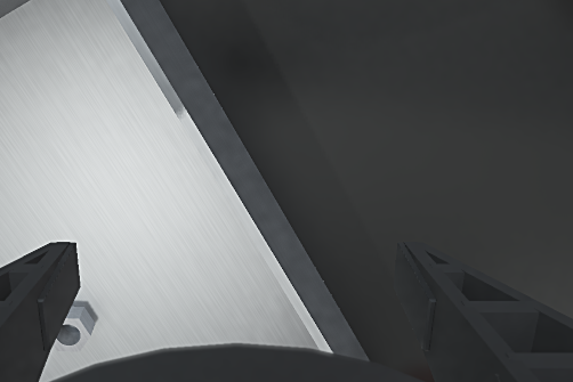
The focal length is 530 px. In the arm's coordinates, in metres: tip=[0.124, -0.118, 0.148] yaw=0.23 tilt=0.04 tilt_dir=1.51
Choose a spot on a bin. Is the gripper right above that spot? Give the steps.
Bin: pixel (81, 159)
Spot straight below the gripper: (234, 128)
Error right in the image: about -0.072 m
Error up in the image: about -0.014 m
Image right, in the arm's axes = (cos(yaw), sin(yaw)) = (cos(0.23), sin(0.23)) = (0.974, 0.228)
Image up, in the arm's axes = (-sin(yaw), cos(yaw)) = (-0.228, 0.974)
Move = error right * image right + error up * image up = -0.072 * (0.974, 0.228) + (-0.014) * (-0.228, 0.974) = (-0.067, -0.030) m
Goal = tip + move = (0.124, -0.118) + (-0.067, -0.030) = (0.057, -0.148) m
Length of the move = sqrt((-0.067)^2 + (-0.030)^2) = 0.073 m
Lined up (within 0.02 m)? 0.073 >= 0.02, so no
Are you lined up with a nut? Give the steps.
Nut: pixel (78, 338)
Spot straight below the gripper: (234, 128)
Error right in the image: about -0.080 m
Error up in the image: about -0.108 m
Image right, in the arm's axes = (cos(yaw), sin(yaw)) = (cos(0.23), sin(0.23)) = (0.974, 0.228)
Image up, in the arm's axes = (-sin(yaw), cos(yaw)) = (-0.228, 0.974)
Move = error right * image right + error up * image up = -0.080 * (0.974, 0.228) + (-0.108) * (-0.228, 0.974) = (-0.053, -0.123) m
Goal = tip + move = (0.124, -0.118) + (-0.053, -0.123) = (0.071, -0.241) m
Length of the move = sqrt((-0.053)^2 + (-0.123)^2) = 0.134 m
Lined up (within 0.02 m)? 0.134 >= 0.02, so no
